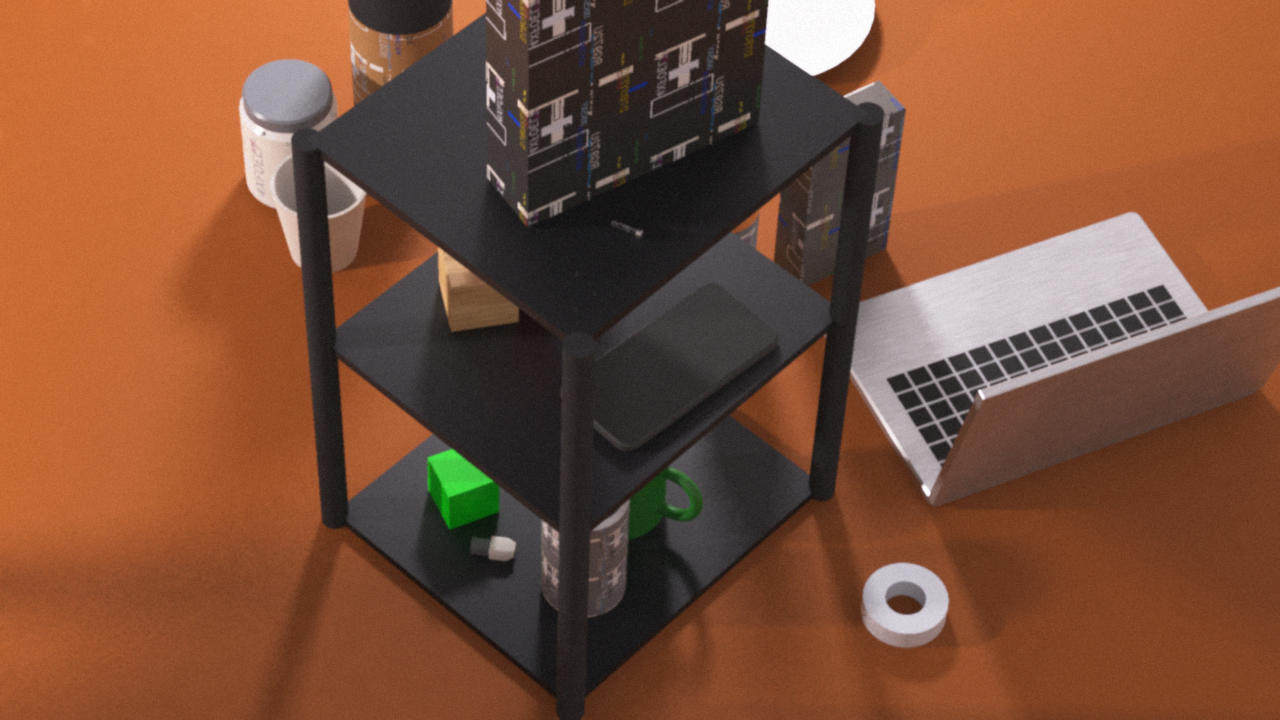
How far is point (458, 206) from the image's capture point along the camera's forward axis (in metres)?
2.126

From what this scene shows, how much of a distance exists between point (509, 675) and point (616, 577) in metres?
0.111

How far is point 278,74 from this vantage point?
2652 mm

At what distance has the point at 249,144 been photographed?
8.714 feet

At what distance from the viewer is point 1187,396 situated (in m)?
2.544

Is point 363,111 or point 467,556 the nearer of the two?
point 363,111

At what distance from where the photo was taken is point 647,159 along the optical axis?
7.017ft

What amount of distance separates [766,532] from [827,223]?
0.929 ft

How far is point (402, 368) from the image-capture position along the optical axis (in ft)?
7.589

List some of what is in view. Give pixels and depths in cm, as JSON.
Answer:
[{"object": "phone", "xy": [676, 364], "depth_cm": 231.3}, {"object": "laptop", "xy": [1042, 325], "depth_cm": 263.4}]

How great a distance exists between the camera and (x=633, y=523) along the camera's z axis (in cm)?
247.3

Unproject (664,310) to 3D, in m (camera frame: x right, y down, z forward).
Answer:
(0.018, -0.037, 2.356)

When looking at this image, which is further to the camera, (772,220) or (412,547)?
(772,220)

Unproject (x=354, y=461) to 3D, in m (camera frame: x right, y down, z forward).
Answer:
(-0.230, 0.082, 2.539)

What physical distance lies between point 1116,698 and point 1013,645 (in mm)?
89

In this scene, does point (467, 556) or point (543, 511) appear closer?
point (543, 511)

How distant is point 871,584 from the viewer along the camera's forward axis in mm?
2455

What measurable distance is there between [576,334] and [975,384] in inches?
24.44
